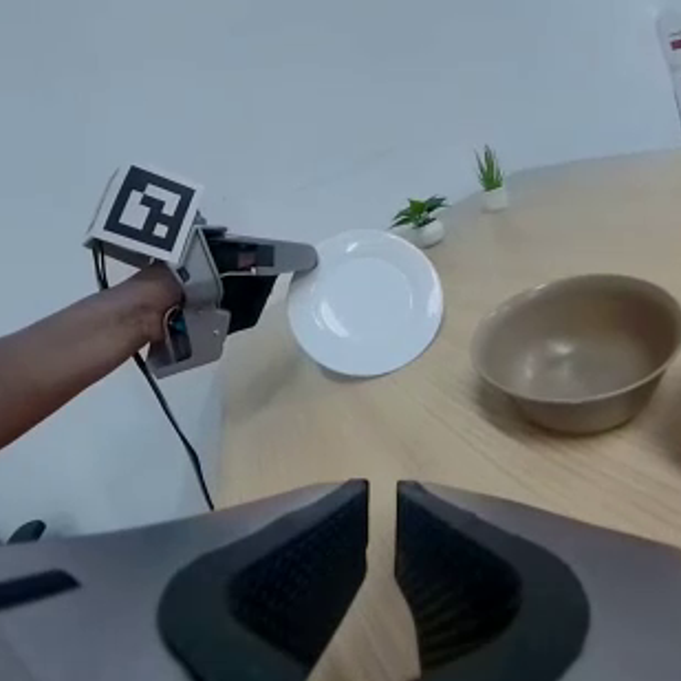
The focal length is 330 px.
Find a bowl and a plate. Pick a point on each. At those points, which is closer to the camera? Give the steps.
Bowl: pixel (580, 353), depth ≈ 21.1 cm
Plate: pixel (366, 314), depth ≈ 32.6 cm
Comparison: 21.1 < 32.6
Answer: bowl
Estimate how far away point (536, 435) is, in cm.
17.7
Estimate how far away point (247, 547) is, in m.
0.063
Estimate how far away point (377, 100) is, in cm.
83.4
